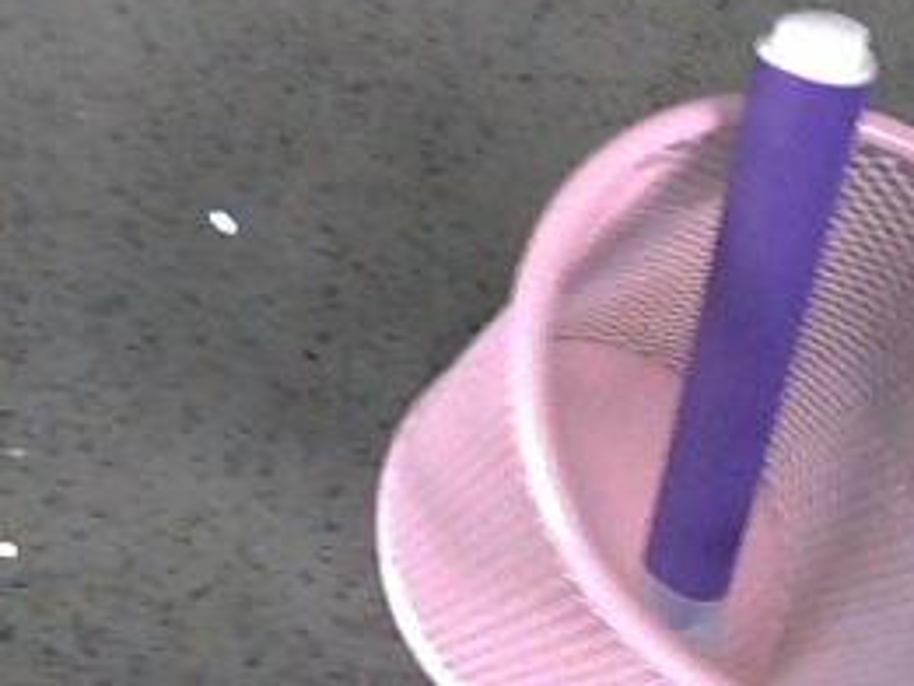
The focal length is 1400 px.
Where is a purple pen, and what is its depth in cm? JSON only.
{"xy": [817, 61], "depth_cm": 17.2}
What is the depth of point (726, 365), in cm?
19.1
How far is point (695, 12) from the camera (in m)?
0.325
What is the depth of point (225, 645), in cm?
24.2
